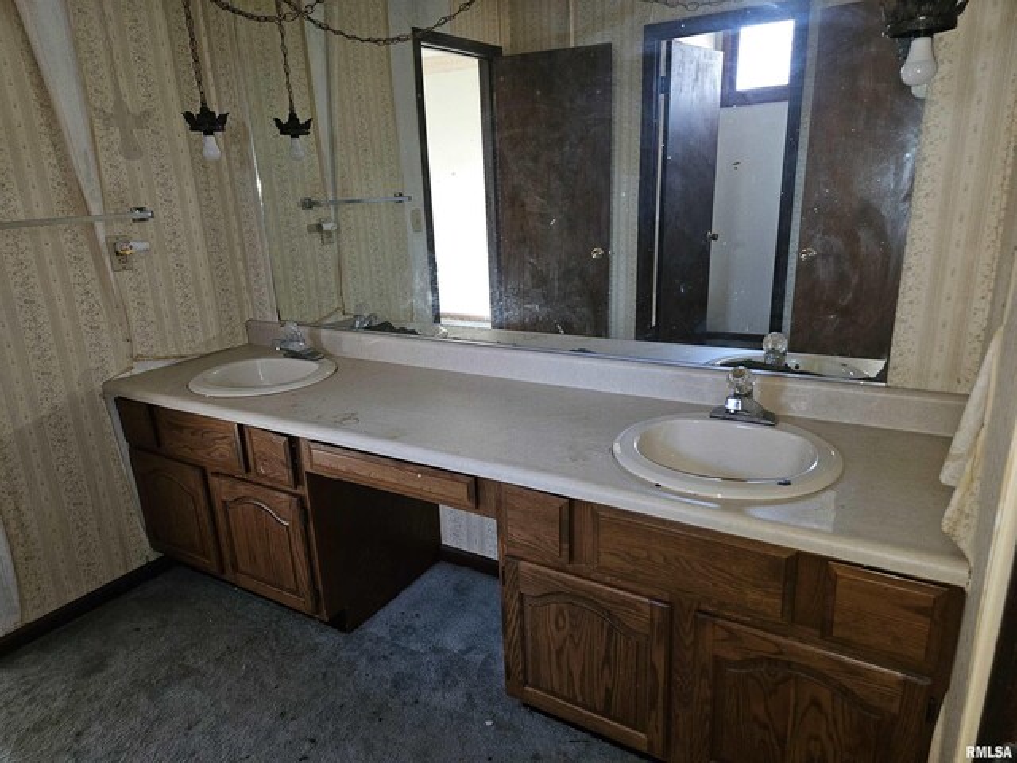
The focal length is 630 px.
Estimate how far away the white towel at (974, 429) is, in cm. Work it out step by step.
Edges: (999, 327), (966, 559)
Actual size ≈ 34.8 cm
Apparent size = √((999 − 966)² + (559 − 327)²) = 234 px
Depth = focal length × actual size ÷ apparent size = 630 × 34.8 ÷ 234 = 93.7 cm
